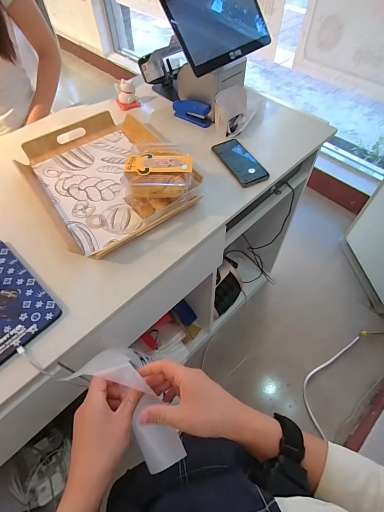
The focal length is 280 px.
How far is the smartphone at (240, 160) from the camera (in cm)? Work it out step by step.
Edges: (223, 142), (257, 183)
Actual size across the line of sight ≈ 13.6 cm
Size in pixels = √((257 - 223)² + (183 - 142)²) = 53 px
Depth = focal length · actual size / size in pixels = 280 · 13.6 / 53 = 71.8 cm
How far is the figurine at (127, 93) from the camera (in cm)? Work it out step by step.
Edges: (121, 79), (130, 109)
Actual size across the line of sight ≈ 9.7 cm
Size in pixels = √((130 - 121)² + (109 - 79)²) = 31 px
Depth = focal length · actual size / size in pixels = 280 · 9.7 / 31 = 87.6 cm
